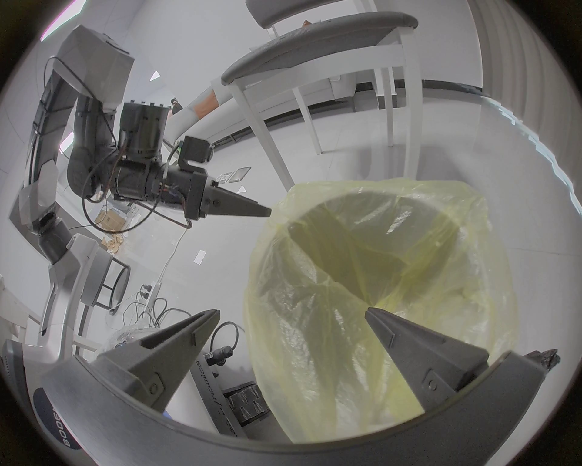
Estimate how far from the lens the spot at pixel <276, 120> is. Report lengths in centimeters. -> Roughly 136 cm.
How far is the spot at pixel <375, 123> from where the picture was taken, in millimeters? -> Roughly 712 mm.
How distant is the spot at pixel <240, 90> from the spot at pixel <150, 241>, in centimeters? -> Roughly 137 cm.
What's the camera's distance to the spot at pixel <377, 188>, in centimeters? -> Roughly 16 cm.
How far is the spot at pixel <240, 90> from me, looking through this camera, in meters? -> Roughly 0.25 m.
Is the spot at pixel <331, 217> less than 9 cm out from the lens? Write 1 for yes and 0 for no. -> 0
